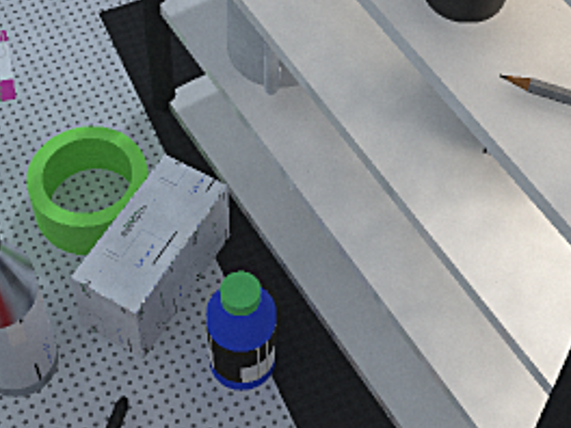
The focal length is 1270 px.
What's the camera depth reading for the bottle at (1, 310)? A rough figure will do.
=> 90 centimetres
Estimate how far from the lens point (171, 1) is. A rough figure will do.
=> 104 centimetres
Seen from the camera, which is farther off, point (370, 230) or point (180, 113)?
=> point (180, 113)
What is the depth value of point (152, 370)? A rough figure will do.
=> 104 centimetres
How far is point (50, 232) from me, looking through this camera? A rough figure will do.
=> 108 centimetres
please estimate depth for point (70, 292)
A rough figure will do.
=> 107 centimetres
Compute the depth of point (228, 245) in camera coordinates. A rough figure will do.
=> 110 centimetres
